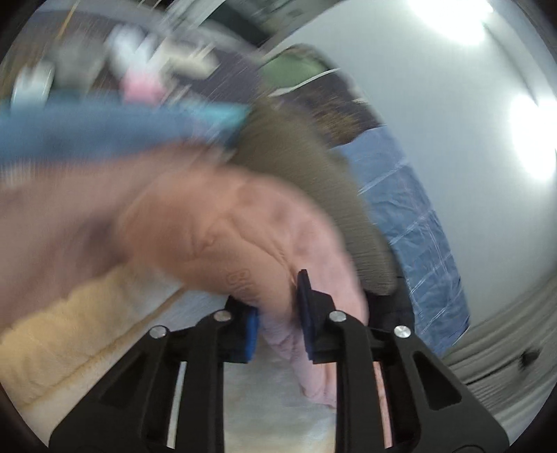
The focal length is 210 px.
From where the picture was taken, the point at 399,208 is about 0.956 meters away.
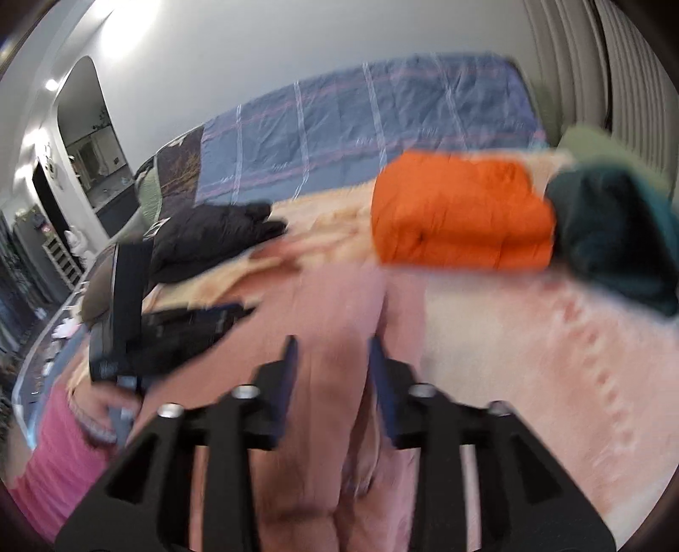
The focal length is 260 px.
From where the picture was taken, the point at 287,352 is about 0.111 meters away.
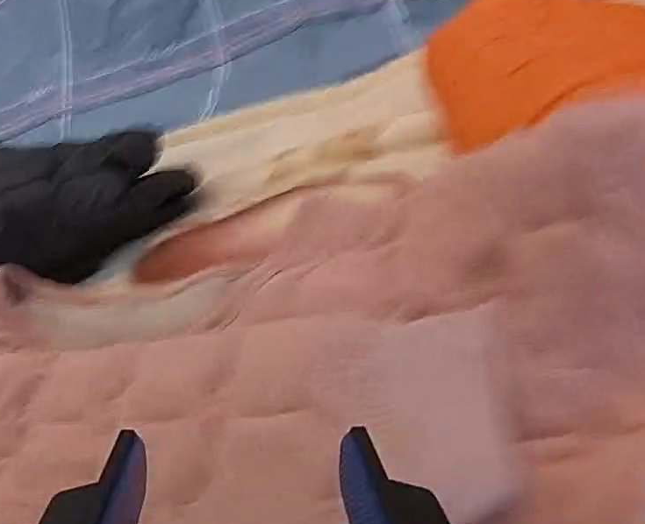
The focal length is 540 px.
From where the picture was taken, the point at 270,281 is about 0.283 meters away.
